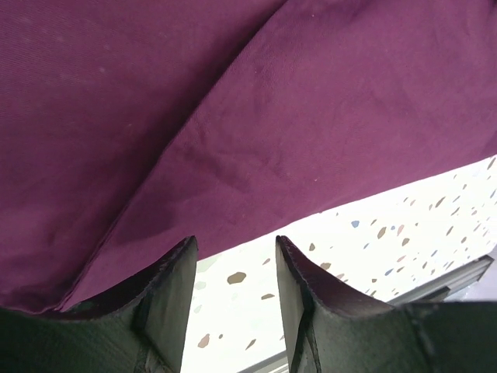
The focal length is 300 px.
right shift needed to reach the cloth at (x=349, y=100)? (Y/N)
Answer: Y
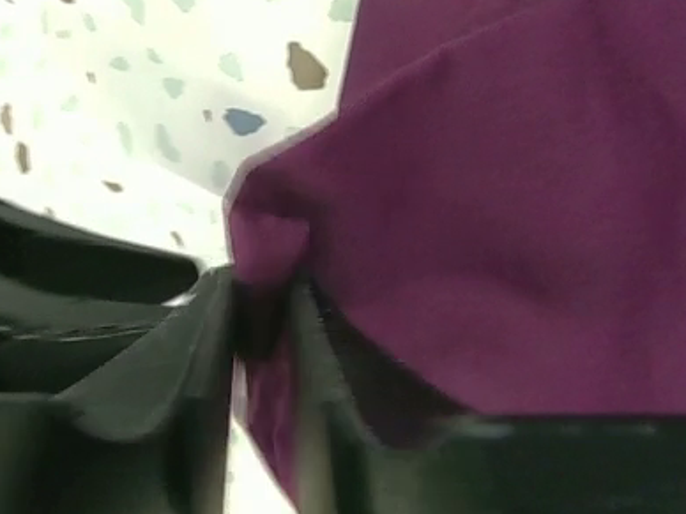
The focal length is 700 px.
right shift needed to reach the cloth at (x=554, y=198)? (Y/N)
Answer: Y
